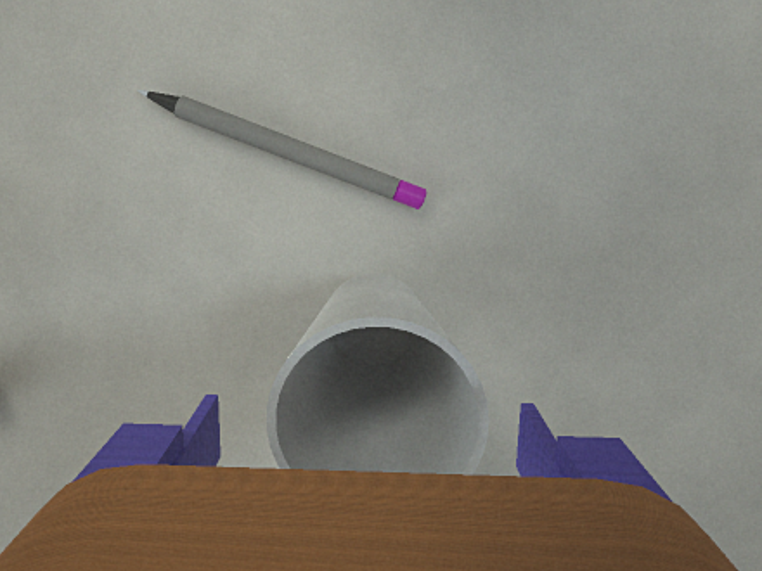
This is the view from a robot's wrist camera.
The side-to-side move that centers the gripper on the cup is 0.4 cm right.
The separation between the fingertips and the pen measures 13.9 cm.
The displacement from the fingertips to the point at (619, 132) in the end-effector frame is 11.4 cm right, 8.2 cm up and 12.3 cm forward.
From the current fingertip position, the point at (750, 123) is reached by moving 17.2 cm right, 8.6 cm up and 12.3 cm forward.
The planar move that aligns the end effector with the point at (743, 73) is 16.6 cm right and 10.8 cm up.
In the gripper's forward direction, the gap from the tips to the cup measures 9.3 cm.
